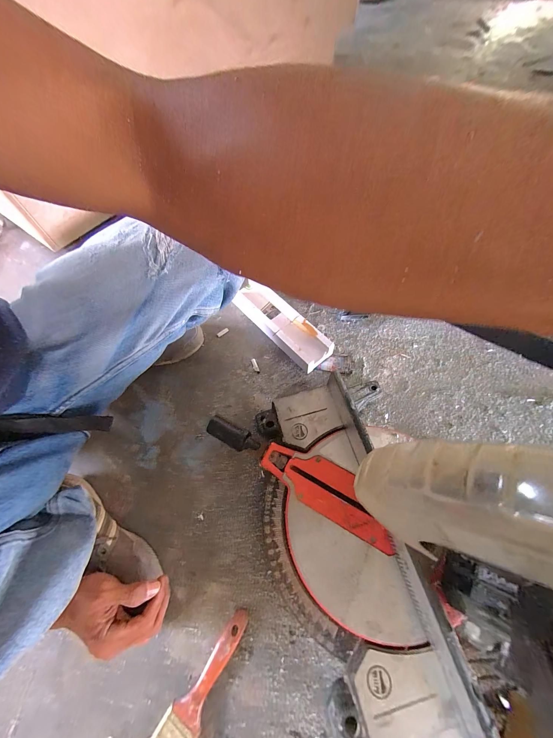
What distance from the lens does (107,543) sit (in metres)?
0.38

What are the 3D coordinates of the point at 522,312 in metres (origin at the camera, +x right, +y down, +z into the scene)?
(0.076, -0.017, 0.082)

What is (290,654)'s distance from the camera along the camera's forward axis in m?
0.36

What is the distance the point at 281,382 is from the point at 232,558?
12.64 inches

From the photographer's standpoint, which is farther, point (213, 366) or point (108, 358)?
point (213, 366)

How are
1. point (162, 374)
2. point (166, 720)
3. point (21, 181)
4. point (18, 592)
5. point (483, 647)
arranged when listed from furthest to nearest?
point (162, 374) → point (166, 720) → point (483, 647) → point (18, 592) → point (21, 181)

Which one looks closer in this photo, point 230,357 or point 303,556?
point 303,556

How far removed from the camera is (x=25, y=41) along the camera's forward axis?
0.10 m

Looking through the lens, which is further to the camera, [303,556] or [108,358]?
[303,556]

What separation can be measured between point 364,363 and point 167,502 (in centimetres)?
46.7

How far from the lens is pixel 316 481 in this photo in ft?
1.31

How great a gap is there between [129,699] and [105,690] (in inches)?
1.46

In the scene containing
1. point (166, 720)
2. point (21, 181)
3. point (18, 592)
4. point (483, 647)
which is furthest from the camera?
point (166, 720)

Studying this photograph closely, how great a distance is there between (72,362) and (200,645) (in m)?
0.43

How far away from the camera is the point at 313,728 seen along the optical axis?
1.074 ft

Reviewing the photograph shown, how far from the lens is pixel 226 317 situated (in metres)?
0.65

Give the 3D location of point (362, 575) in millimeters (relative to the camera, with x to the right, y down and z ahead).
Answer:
(113, 273, 340)

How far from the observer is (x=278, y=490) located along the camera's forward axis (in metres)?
0.41

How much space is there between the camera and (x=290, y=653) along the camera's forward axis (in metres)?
0.36

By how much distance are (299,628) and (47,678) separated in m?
0.36

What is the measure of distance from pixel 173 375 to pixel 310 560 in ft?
1.41

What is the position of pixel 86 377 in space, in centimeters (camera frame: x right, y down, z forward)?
(-22.8, 1.1, 31.1)

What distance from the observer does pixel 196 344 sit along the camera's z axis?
22.74 inches
